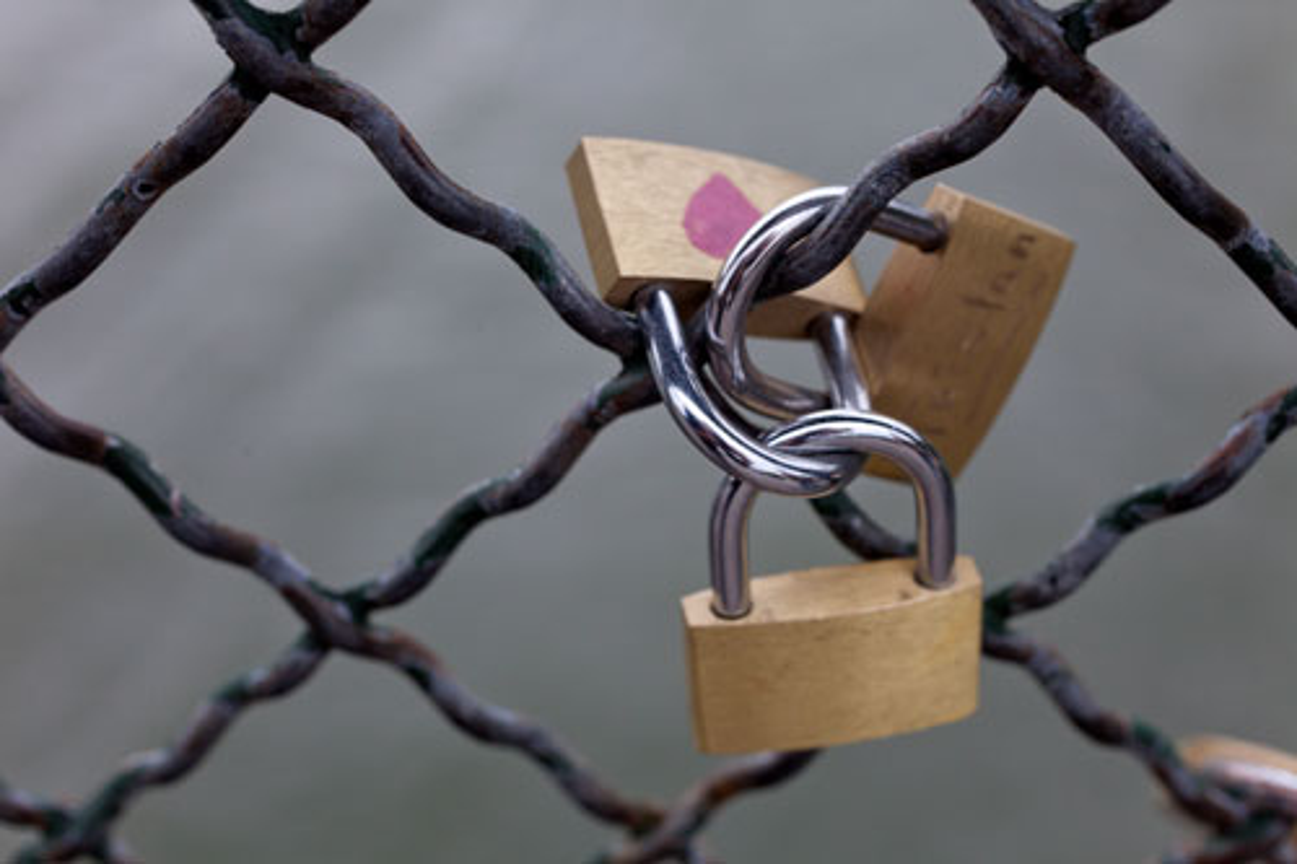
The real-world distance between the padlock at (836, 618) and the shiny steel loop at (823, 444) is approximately 3.5 centimeters.
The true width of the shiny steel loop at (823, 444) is 3.3 centimeters.
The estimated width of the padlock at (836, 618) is 4.5 centimeters.
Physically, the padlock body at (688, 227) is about 4.3 centimeters in length.
